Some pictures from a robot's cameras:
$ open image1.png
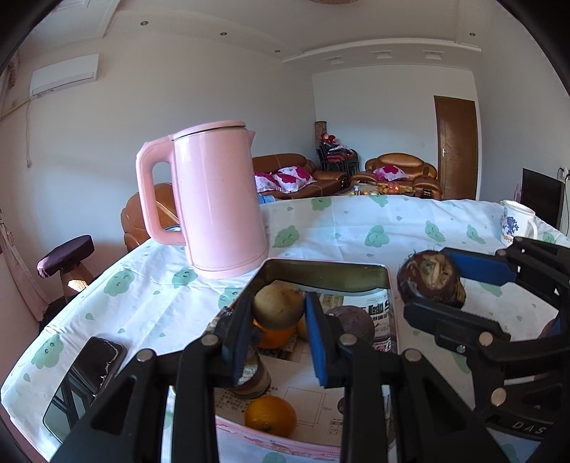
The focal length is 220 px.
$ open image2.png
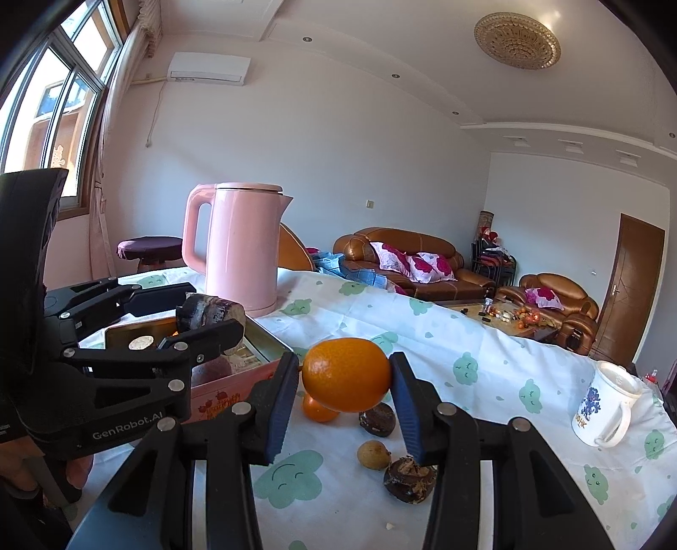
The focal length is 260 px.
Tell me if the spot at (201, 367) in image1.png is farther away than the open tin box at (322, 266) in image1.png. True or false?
False
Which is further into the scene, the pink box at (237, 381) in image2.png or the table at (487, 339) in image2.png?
The table is further away.
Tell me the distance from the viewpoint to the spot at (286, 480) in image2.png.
Estimated at 16.1cm.
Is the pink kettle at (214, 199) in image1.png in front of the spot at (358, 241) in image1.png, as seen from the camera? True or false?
True
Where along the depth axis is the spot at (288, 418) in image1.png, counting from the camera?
Roughly 10.3cm.
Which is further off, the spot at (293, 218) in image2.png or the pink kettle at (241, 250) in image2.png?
The more distant is the spot at (293, 218) in image2.png.
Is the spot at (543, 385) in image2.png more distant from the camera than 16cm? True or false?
True
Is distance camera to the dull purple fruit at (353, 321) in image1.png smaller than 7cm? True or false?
False
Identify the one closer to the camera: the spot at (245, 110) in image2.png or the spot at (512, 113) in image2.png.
The spot at (245, 110) in image2.png is closest.
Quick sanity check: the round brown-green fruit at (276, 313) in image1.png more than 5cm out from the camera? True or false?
True
